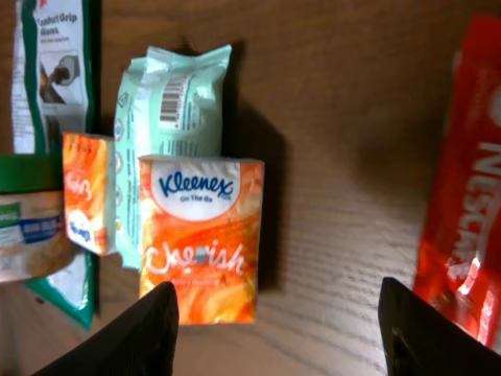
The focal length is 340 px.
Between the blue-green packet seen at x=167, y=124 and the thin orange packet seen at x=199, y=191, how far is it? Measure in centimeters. 5.3 cm
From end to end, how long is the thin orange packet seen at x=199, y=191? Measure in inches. 2.7 in
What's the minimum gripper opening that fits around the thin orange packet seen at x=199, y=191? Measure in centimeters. 4.8 cm
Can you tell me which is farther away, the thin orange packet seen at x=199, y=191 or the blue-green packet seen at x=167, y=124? the blue-green packet
